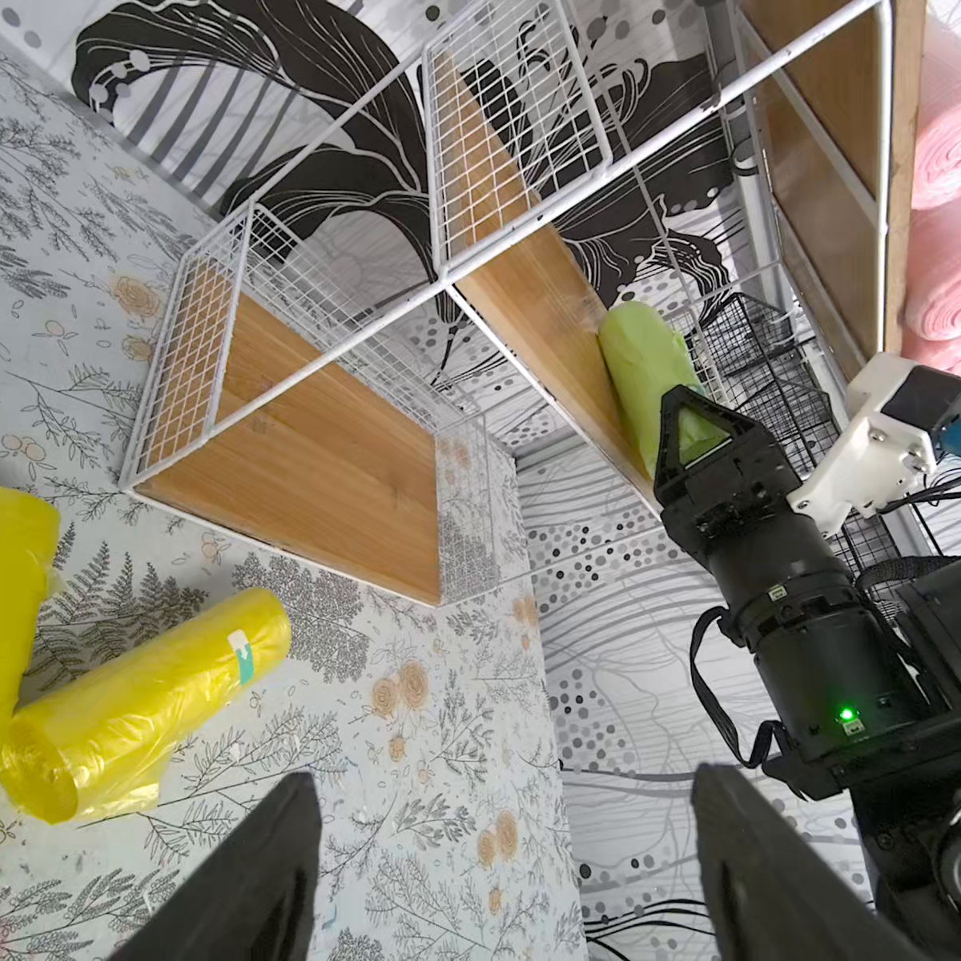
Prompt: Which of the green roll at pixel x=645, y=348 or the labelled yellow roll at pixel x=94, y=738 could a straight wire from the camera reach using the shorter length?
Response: the labelled yellow roll

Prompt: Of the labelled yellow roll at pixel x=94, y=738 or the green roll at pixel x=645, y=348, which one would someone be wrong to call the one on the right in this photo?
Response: the labelled yellow roll

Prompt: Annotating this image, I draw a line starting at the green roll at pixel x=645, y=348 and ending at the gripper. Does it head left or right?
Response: left

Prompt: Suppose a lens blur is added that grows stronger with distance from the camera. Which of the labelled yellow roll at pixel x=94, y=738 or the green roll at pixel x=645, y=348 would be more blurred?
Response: the green roll

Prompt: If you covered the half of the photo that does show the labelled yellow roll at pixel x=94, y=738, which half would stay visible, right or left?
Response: right

